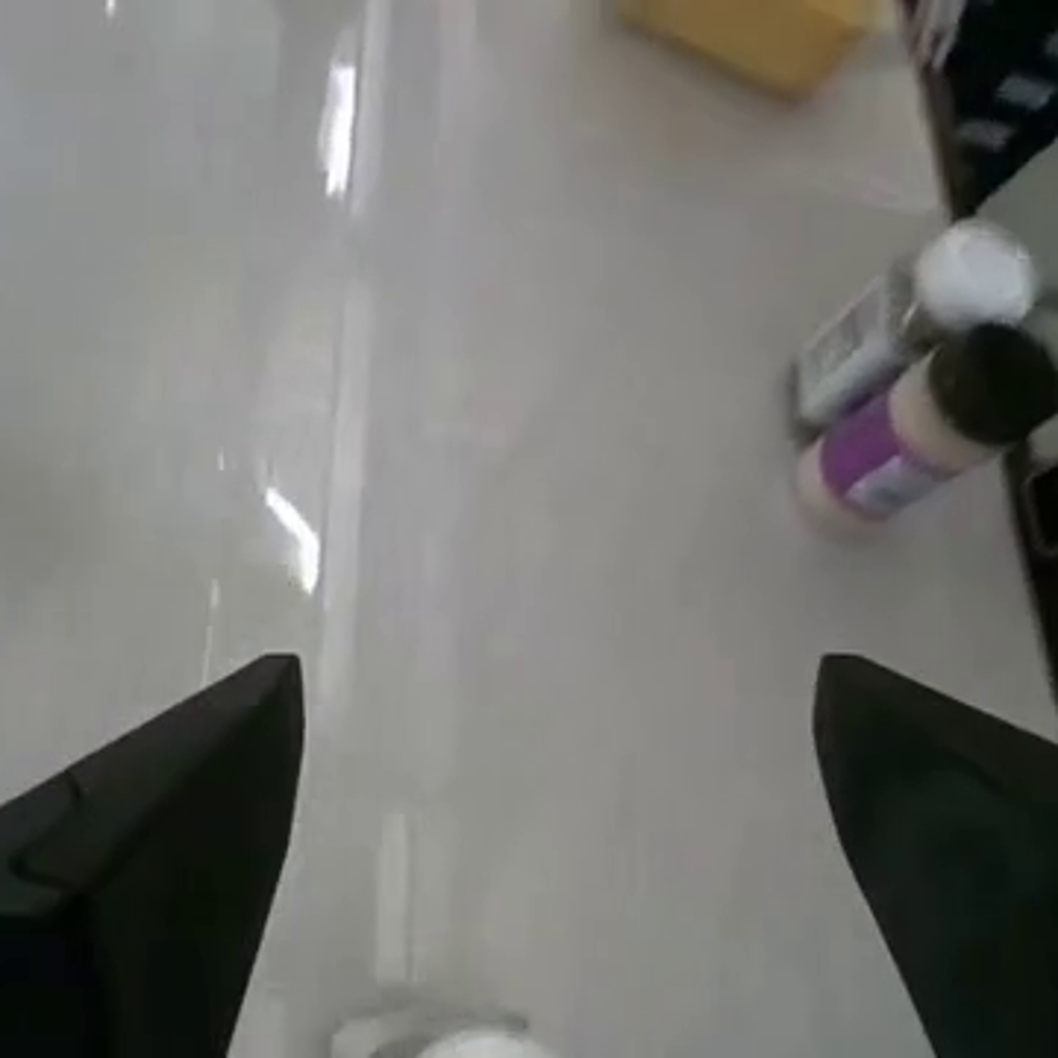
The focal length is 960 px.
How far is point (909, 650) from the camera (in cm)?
42.9
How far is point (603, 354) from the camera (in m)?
0.439
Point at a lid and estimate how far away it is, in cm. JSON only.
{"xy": [994, 380], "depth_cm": 34.8}
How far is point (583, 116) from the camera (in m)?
0.492
